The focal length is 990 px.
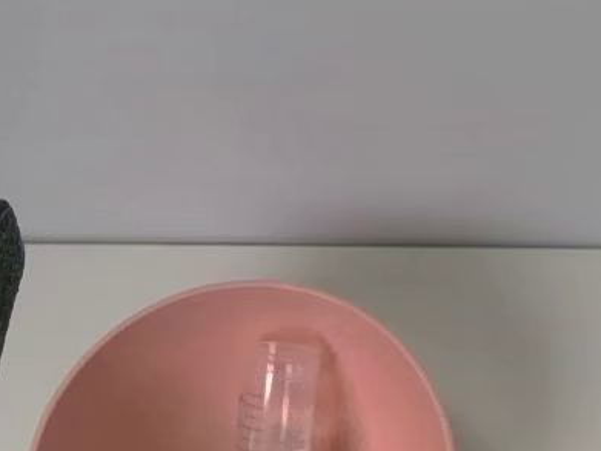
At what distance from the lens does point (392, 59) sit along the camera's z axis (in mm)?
361

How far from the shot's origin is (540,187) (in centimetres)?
42.0

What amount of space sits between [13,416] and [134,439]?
94 millimetres

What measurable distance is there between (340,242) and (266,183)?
0.183ft

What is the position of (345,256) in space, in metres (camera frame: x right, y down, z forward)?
(0.022, 0.015, 0.470)

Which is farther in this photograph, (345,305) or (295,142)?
(295,142)

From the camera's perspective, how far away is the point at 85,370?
0.367m

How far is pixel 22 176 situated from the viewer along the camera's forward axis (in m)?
0.443

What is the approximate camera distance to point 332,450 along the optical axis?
401 millimetres

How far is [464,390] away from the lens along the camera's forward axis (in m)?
0.427

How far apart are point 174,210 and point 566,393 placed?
0.632 ft

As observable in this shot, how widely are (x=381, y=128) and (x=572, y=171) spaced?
0.272ft

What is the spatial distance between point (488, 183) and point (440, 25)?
0.322 feet

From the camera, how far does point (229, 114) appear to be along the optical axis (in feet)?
1.293

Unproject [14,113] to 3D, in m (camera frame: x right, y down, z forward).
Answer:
(-0.114, -0.045, 0.405)

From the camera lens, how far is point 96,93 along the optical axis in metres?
0.389

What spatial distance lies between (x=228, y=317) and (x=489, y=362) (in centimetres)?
12.2

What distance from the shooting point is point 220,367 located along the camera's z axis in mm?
397

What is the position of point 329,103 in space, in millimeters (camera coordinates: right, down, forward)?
(12, -46, 384)
